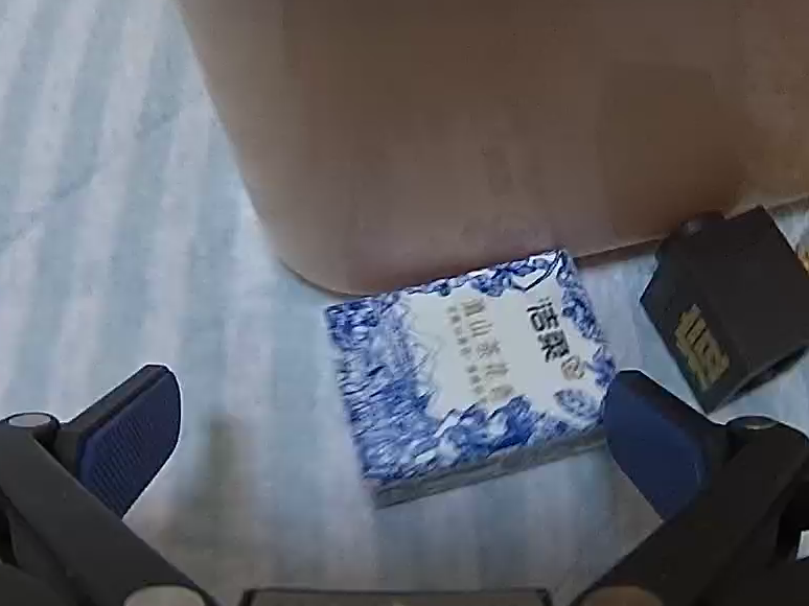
Is the breadth of the blue-and-white floral tissue pack smaller than 0.078 m?
(A) Yes
(B) No
(A)
Distance of the black cube from the lens?
(A) 0.082 m
(B) 0.038 m
(C) 0.175 m
(C)
